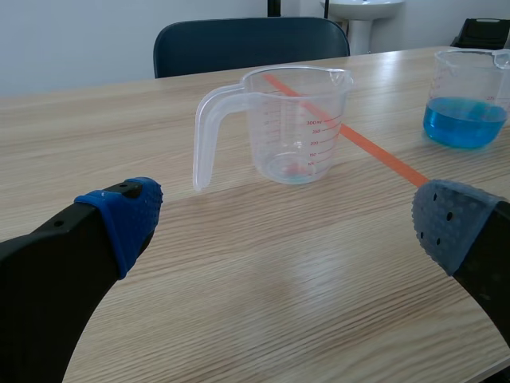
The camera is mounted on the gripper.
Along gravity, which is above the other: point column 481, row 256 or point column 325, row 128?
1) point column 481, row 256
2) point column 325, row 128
1)

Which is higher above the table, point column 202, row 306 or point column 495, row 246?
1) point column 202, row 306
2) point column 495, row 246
2)

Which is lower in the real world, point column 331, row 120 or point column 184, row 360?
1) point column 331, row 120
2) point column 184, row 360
2)

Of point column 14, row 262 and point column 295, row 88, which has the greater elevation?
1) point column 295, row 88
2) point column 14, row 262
2)

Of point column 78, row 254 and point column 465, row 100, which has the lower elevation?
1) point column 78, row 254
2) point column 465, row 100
2)

